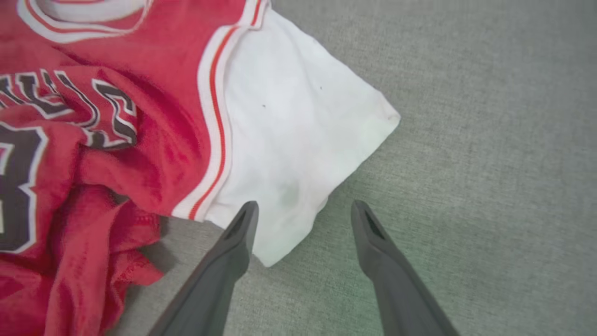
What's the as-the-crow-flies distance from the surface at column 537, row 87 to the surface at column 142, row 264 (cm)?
roughly 26.6 cm
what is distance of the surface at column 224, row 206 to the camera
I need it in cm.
roughly 13.5 cm
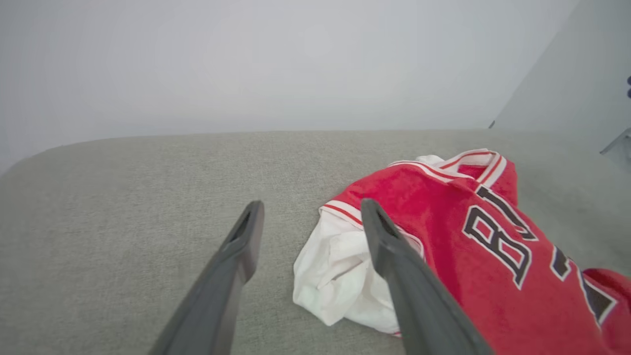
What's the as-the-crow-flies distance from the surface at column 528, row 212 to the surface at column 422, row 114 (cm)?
roughly 38.7 cm
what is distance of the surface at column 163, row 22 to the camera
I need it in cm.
roughly 36.0 cm
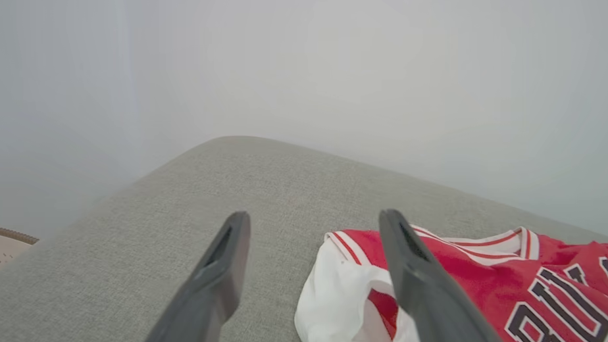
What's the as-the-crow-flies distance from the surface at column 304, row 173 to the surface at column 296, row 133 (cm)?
roughly 28.4 cm
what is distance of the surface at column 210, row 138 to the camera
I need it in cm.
roughly 79.2 cm
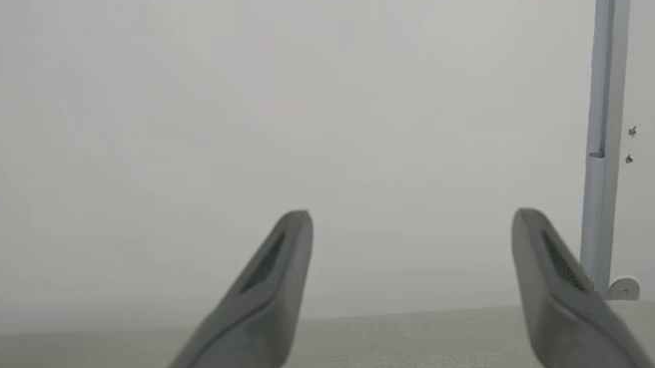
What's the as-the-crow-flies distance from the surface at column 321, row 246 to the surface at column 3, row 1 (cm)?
roughly 44.6 cm
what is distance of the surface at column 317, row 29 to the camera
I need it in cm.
roughly 56.1 cm
